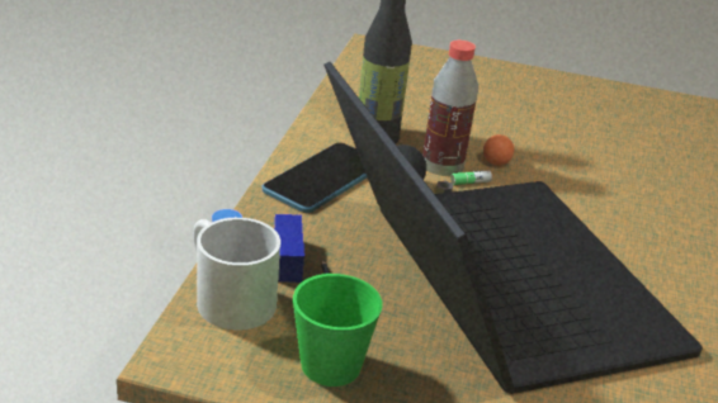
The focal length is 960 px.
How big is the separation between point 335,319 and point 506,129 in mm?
534

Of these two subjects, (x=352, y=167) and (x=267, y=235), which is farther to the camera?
(x=352, y=167)

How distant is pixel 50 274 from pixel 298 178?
0.99m

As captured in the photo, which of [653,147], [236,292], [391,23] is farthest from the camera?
[653,147]

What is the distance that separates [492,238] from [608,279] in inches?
5.23

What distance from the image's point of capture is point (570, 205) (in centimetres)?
118.8

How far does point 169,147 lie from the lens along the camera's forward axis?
2447 millimetres

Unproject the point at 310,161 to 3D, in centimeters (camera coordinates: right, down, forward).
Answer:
(-6.1, -5.0, 120.4)

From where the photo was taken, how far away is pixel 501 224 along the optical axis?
43.82 inches

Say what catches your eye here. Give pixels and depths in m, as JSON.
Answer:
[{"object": "bottle", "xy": [387, 53], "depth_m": 1.197}, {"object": "battery", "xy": [471, 178], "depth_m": 1.201}, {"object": "mug", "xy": [231, 283], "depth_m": 0.900}]

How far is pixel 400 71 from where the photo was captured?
1216 mm

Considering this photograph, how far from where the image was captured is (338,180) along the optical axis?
117.1 cm

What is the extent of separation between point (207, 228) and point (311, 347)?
171 mm

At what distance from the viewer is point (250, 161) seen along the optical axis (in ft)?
7.96

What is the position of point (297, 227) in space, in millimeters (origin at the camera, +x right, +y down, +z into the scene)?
(-66, 28, 1031)

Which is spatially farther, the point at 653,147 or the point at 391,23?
the point at 653,147

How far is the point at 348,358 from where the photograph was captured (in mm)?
854

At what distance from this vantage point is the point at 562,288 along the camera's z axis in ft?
3.35
